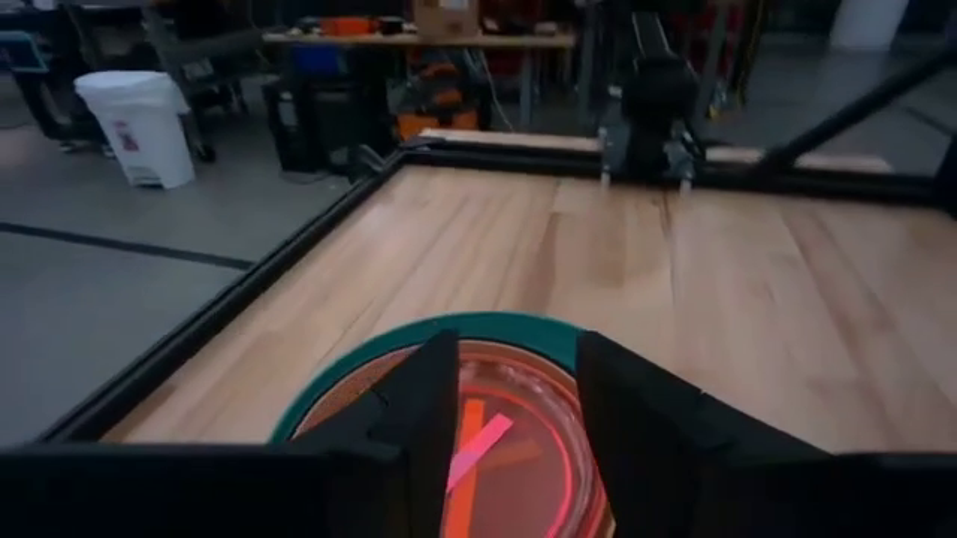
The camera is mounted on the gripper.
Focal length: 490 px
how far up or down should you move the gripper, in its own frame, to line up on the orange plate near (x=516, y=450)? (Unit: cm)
14.1 down
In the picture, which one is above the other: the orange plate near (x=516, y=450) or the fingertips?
the fingertips
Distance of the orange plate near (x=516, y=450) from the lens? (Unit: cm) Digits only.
28.6
